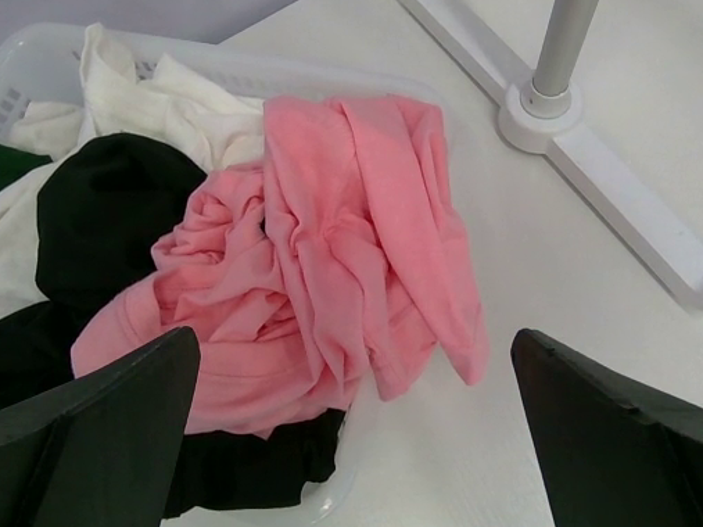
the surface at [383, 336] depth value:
24.6 cm
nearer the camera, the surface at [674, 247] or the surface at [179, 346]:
The surface at [179, 346]
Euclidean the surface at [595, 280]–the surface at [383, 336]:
19.9 cm
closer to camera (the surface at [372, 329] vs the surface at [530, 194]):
The surface at [372, 329]
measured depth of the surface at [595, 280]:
37.0 cm
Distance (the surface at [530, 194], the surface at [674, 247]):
10.3 cm
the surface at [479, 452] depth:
35.2 cm
